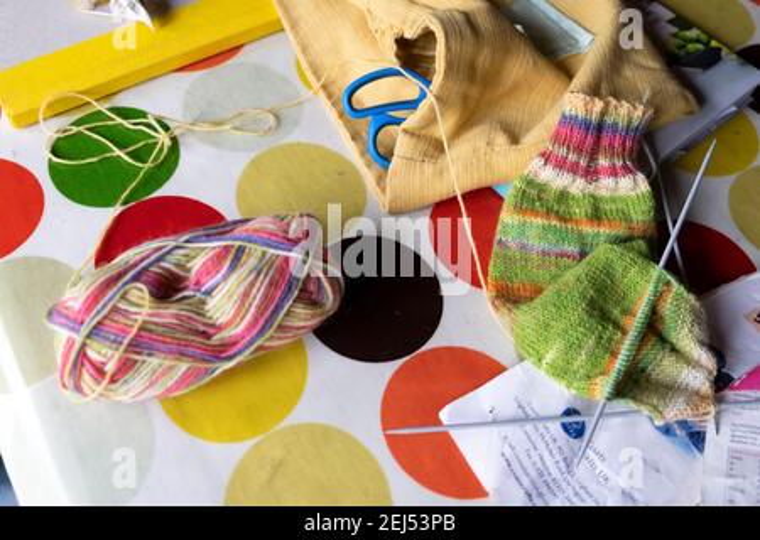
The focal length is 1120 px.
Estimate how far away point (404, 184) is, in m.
0.674
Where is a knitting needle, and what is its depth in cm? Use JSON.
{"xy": [662, 267], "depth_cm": 62.6}
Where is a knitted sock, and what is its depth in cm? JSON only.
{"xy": [573, 199], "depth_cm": 66.1}
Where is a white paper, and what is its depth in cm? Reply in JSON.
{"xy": [556, 448], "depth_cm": 61.5}
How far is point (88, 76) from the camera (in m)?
0.703
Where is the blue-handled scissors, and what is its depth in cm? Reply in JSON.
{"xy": [382, 110], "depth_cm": 68.3}
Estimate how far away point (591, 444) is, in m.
0.617
